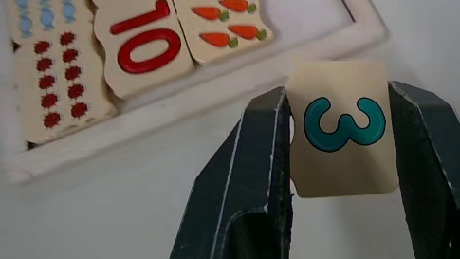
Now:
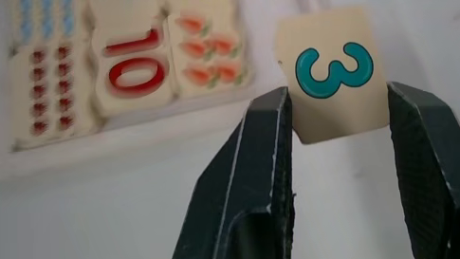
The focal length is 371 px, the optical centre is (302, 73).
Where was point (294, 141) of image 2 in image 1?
hidden
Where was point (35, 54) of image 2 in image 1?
[39, 44]
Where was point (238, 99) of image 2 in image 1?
[264, 57]
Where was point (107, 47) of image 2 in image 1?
[114, 26]
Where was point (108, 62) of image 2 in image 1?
[117, 40]
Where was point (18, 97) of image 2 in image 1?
[26, 91]
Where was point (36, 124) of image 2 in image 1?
[49, 116]
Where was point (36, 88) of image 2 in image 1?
[45, 79]
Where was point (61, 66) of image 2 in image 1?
[68, 53]
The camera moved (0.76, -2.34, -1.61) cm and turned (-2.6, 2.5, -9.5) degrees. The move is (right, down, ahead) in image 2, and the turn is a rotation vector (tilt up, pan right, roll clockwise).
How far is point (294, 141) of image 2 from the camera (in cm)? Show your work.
Same point in image 1: hidden, so can't triangulate
Depth ≈ 13.8 cm
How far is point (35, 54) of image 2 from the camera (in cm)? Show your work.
Same point in image 1: (39, 44)
Lens distortion: too large to triangulate
Depth ≈ 13.6 cm
